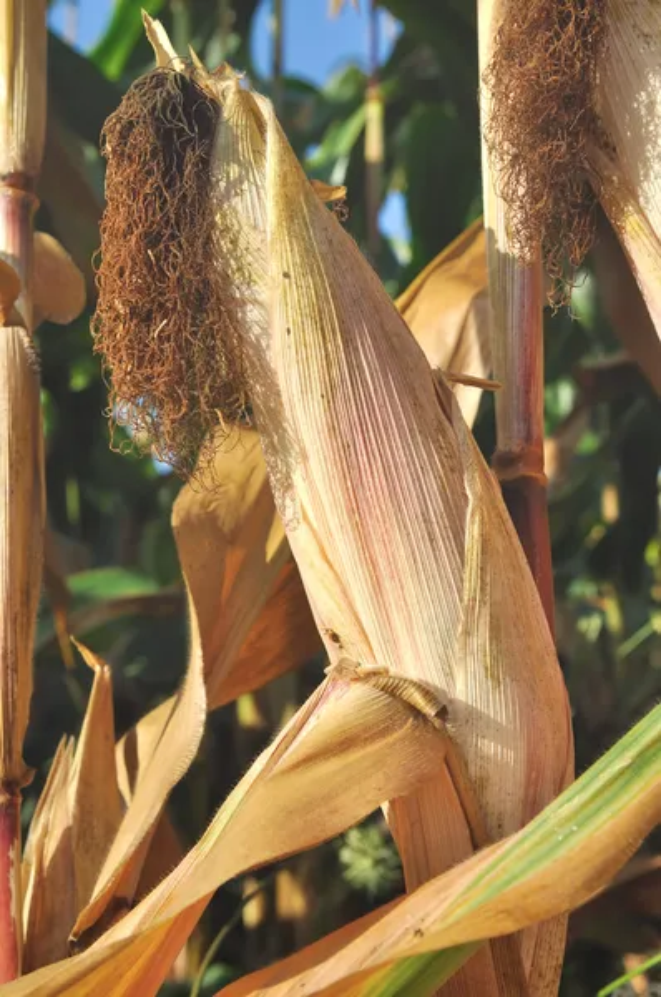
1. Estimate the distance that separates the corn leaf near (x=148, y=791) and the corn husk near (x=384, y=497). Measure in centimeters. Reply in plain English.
They're about 14.1 centimeters apart.
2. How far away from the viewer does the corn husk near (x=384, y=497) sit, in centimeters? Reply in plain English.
Its depth is about 44.8 centimeters.
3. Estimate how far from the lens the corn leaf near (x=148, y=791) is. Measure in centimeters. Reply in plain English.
Somewhere near 52.2 centimeters.
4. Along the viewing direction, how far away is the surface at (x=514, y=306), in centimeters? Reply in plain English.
It's about 49.7 centimeters away.
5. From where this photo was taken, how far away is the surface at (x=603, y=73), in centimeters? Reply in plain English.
Close to 47.8 centimeters.
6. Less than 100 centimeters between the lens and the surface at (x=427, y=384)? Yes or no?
yes
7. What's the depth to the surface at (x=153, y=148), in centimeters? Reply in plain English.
Its depth is about 46.4 centimeters.
